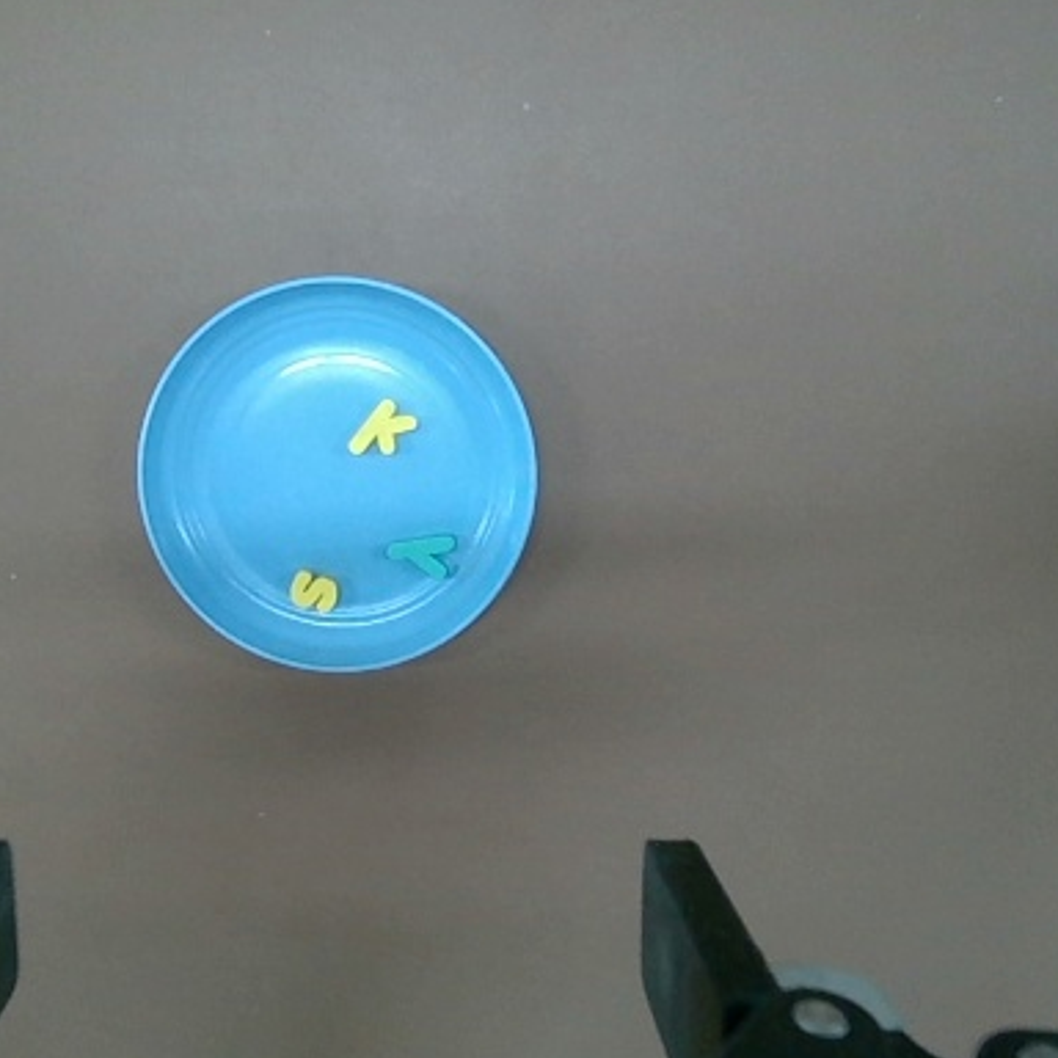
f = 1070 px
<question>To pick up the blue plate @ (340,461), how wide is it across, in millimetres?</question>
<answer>About 197 mm across.</answer>
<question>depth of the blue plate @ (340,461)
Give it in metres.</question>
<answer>Depth: 0.545 m.</answer>
